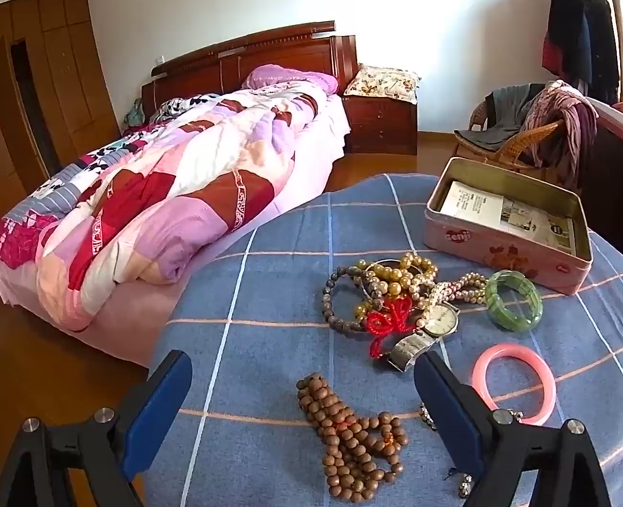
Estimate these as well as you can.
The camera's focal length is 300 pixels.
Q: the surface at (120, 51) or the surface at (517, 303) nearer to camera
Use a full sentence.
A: Of the surface at (120, 51) and the surface at (517, 303), the camera is closer to the surface at (517, 303).
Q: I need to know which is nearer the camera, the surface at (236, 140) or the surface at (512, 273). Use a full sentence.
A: The surface at (236, 140) and the surface at (512, 273) differ in depth, and the closer of them is the surface at (512, 273).
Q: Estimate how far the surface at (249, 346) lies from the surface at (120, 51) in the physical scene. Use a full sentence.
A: A straight line from the surface at (120, 51) to the surface at (249, 346) would be 141.6 inches long.
